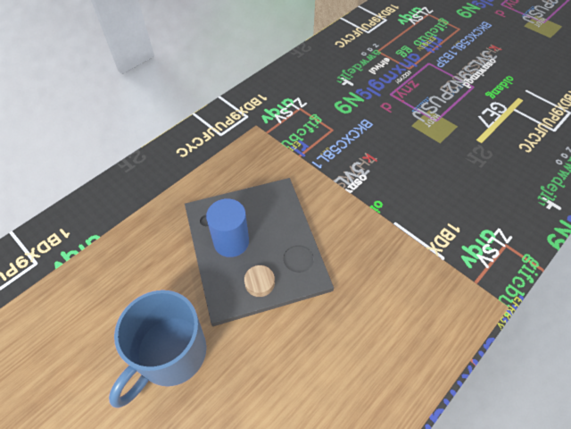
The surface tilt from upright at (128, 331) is 2 degrees.
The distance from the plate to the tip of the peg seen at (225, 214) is 6.1 cm.
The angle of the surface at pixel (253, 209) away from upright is 90 degrees.
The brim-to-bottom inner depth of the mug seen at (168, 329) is 6.5 cm.
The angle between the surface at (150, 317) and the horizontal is 88 degrees.
